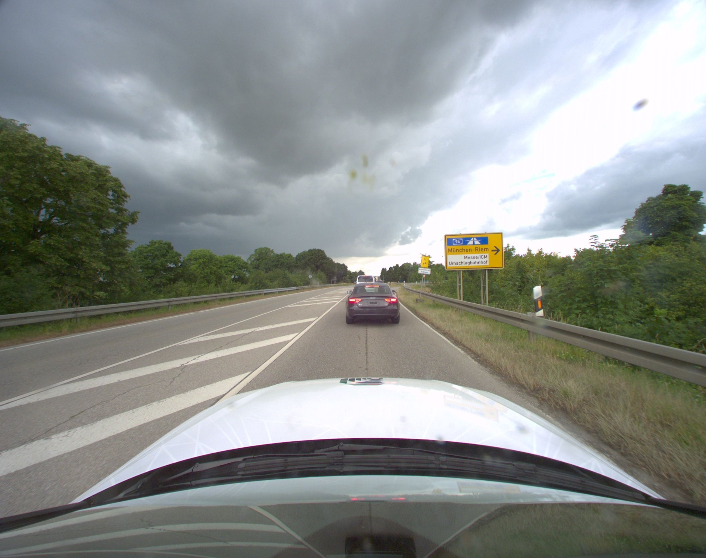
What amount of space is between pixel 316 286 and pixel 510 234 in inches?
1696

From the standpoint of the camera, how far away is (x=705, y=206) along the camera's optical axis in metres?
15.8

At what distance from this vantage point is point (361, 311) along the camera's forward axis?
8.07m

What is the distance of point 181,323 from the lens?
9614 mm

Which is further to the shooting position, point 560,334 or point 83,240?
point 83,240

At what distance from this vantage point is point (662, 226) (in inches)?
638

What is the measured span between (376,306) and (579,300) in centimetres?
521

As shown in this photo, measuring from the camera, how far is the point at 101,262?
519 inches

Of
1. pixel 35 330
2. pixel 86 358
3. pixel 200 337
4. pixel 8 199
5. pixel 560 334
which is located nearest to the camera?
pixel 560 334

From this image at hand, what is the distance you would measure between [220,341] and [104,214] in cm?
1210

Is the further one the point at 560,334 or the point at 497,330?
the point at 497,330

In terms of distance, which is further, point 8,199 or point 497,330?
point 8,199

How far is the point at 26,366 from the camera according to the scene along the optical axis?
4820mm

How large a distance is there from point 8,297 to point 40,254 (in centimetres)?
332

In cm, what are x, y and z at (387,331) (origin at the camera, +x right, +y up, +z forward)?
(85, -154, 766)

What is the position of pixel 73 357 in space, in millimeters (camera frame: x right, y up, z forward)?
(-5786, -1615, 5378)

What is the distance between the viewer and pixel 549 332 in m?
4.52

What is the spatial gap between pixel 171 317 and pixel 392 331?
9743mm

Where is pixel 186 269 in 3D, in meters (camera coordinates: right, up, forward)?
(-30.08, 1.29, 46.29)

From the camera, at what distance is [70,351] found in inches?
234

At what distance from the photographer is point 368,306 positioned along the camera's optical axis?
814 cm

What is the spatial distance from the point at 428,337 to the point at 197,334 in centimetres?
651

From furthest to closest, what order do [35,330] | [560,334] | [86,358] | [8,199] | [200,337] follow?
[8,199] → [35,330] → [200,337] → [86,358] → [560,334]
